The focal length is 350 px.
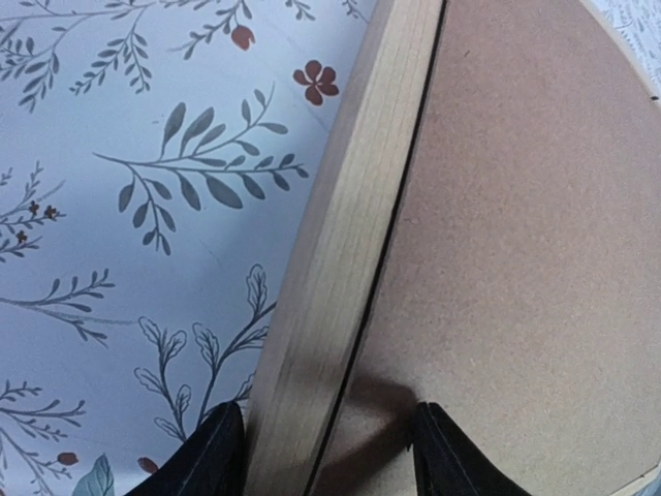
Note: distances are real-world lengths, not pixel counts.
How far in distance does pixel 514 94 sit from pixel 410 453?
5.39 inches

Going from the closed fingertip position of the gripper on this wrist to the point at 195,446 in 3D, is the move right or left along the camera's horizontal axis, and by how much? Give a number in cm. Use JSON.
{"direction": "left", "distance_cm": 3.0}

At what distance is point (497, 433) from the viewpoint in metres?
0.108

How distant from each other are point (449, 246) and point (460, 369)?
1.58 inches

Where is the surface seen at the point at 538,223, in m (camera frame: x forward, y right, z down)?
(0.116, 0.079, -0.007)

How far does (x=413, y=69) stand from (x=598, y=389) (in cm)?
16.8

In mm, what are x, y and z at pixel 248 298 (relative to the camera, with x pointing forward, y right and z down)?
(106, -24, 17)

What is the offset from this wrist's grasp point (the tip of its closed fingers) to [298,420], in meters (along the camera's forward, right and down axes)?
(-0.011, -0.008, -0.007)

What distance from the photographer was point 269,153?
109mm

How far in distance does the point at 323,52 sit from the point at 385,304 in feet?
0.297

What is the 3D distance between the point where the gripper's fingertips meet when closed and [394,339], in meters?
0.031

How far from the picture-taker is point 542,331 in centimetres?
11.5

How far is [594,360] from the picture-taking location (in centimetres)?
12.7

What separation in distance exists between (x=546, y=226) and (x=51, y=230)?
0.568 ft

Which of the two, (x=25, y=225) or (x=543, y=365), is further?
(x=543, y=365)

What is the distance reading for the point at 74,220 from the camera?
3.50 inches

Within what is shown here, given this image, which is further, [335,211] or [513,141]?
[513,141]

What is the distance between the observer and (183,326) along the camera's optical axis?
3.92 inches

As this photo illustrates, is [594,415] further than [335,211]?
Yes

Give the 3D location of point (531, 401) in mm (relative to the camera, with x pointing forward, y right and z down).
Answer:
(113, 80, 62)

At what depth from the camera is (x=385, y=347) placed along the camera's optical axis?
9.7 cm

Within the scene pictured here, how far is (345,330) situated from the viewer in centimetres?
8.7

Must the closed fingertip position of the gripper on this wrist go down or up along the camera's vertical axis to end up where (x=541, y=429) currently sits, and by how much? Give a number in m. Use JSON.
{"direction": "down", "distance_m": 0.027}

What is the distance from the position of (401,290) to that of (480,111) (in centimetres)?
7.1

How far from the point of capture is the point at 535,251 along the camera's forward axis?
0.115 metres
